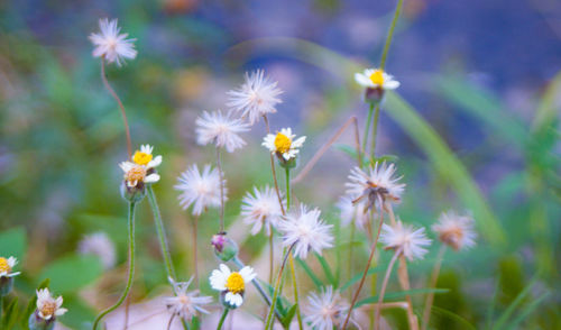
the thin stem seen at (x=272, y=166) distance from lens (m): 0.298
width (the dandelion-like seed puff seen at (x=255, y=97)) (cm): 1.9
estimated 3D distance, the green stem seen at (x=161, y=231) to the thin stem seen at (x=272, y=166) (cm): 4.8
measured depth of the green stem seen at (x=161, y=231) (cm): 29.5
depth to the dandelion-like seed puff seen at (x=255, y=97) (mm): 302
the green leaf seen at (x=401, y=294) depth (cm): 30.5
